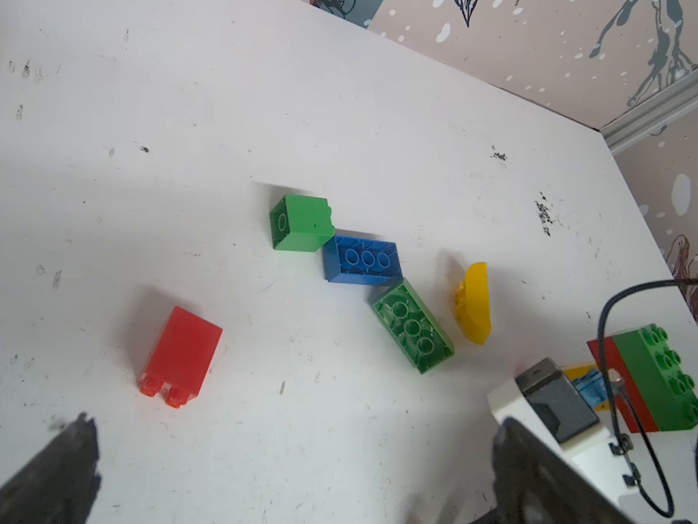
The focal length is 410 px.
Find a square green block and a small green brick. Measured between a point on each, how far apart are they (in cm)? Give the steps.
Square green block: at (300, 226), depth ≈ 30.7 cm
Small green brick: at (675, 405), depth ≈ 28.1 cm
Difference in the image plane ≈ 28.3 cm
Depth difference = 30.7 − 28.1 = 2.6 cm
Total distance = √(difference in the image plane² + depth difference²) = √(28.3² + 2.6²) = 28.4 cm
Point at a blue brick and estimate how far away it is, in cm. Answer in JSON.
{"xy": [361, 262], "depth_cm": 33.3}
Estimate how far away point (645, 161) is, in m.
0.74
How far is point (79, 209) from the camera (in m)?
0.27
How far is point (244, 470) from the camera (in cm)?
24.5
